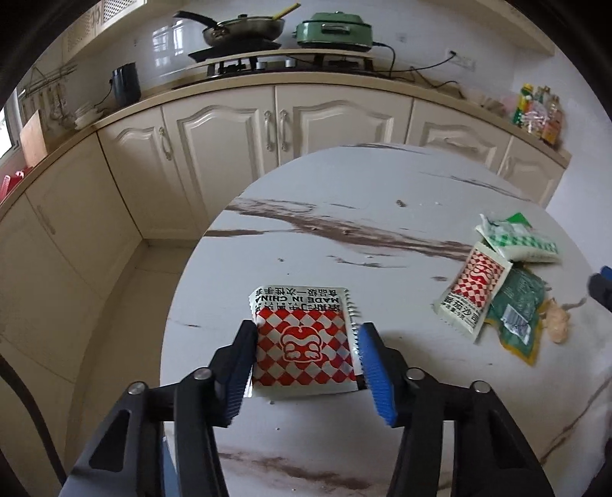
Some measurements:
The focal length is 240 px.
Q: Compare pixel (451, 229) with pixel (113, 189): which one is closer to the camera? Answer in a sentence.
A: Between pixel (113, 189) and pixel (451, 229), the nearer to the camera turns out to be pixel (451, 229).
Q: From where this photo was taken, how far away is pixel (441, 403)? Answer in a sentence.
A: The image puts pixel (441, 403) at a depth of 57 mm.
Q: So how far away from us is pixel (262, 421) in this picture? Answer in a sentence.
A: The estimated depth of pixel (262, 421) from the camera is 134 mm.
Q: does pixel (238, 122) sit closer to the lens than pixel (203, 282) does
(yes/no)
A: no
Q: Please estimate how far pixel (203, 282) lies from pixel (441, 403). Answer in a sentence.
A: The vector from pixel (203, 282) to pixel (441, 403) has a length of 199 mm.
Q: How much distance separates the camera from pixel (187, 124)? Answer in a sentence.
A: Pixel (187, 124) lies at roughly 658 mm from the camera.
Q: Pixel (451, 229) from pixel (187, 124), distance? Answer in a sentence.
A: distance from pixel (451, 229) to pixel (187, 124) is roughly 844 mm
